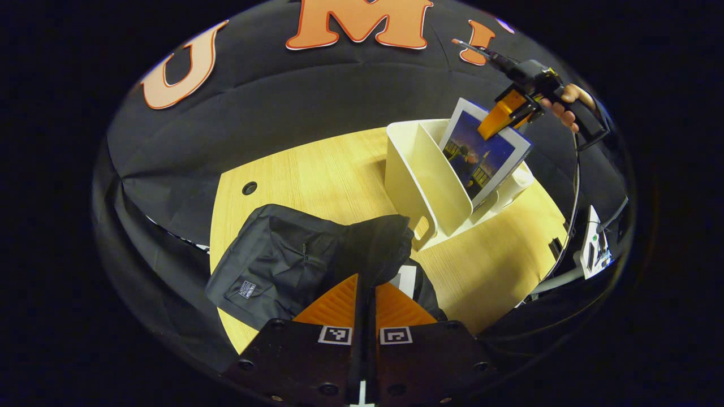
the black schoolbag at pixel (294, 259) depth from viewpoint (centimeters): 28.2
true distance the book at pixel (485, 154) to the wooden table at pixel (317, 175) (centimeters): 43.5
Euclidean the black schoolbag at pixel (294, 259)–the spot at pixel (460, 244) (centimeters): 37.4
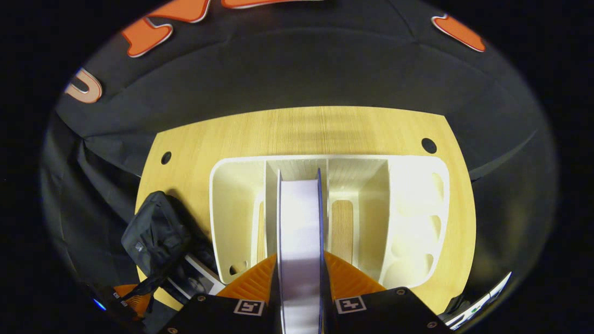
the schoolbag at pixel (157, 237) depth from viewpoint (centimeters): 29.8
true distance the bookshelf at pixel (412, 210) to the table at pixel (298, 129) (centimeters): 35.6
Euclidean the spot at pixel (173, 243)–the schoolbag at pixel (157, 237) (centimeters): 5.8
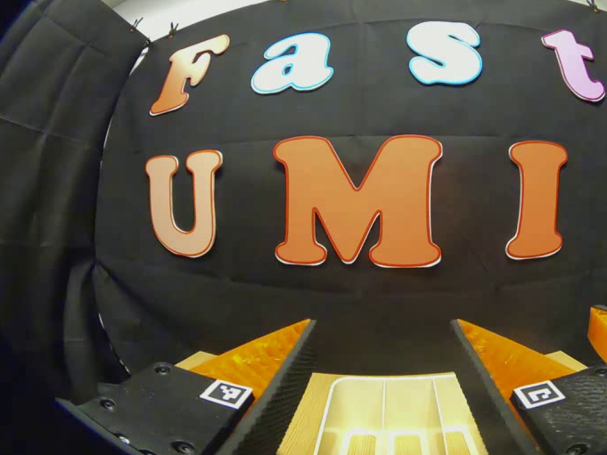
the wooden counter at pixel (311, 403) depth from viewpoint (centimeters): 57.7
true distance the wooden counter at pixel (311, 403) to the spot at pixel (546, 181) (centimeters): 82.6
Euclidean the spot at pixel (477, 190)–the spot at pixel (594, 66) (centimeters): 65.0
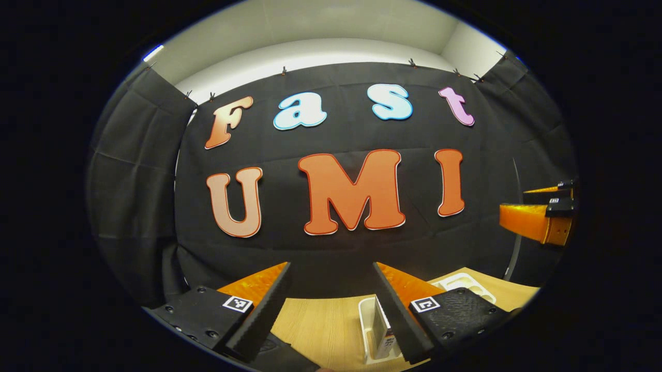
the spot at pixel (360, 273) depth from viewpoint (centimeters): 57.5
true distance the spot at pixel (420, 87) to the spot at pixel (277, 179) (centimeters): 86.4
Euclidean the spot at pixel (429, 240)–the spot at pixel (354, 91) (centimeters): 80.7
